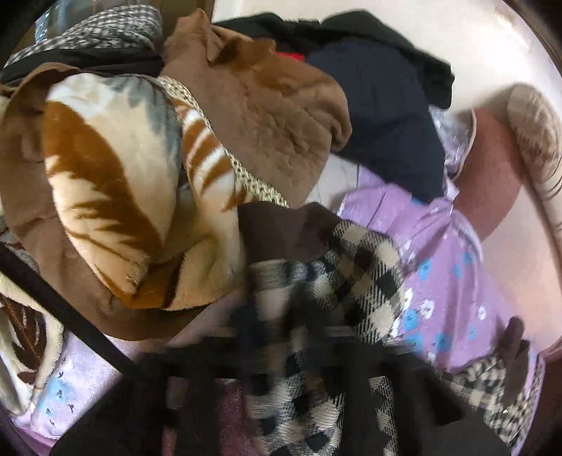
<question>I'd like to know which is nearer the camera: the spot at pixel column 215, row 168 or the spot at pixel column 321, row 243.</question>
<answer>the spot at pixel column 215, row 168</answer>
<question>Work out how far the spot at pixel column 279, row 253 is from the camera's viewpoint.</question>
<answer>roughly 4.6 inches</answer>
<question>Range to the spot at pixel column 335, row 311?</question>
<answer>roughly 4.6 inches</answer>
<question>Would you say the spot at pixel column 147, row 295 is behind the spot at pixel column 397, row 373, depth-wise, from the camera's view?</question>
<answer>yep</answer>
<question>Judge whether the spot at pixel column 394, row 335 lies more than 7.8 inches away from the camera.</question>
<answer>nope</answer>
